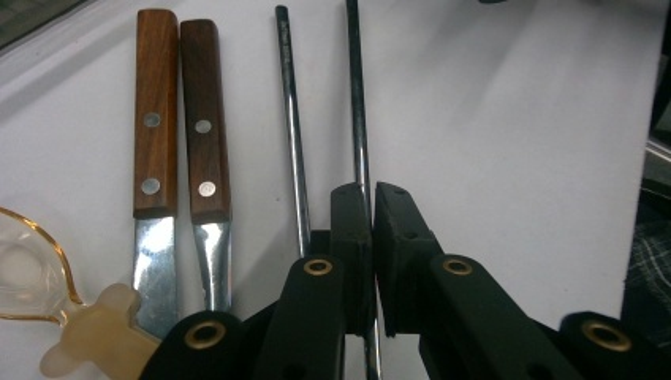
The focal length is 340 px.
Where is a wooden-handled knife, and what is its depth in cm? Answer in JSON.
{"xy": [201, 73], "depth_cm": 14.1}
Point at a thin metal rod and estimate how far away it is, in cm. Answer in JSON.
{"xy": [295, 176], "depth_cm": 13.6}
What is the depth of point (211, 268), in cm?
11.4
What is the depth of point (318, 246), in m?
0.086
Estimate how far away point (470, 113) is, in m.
0.162
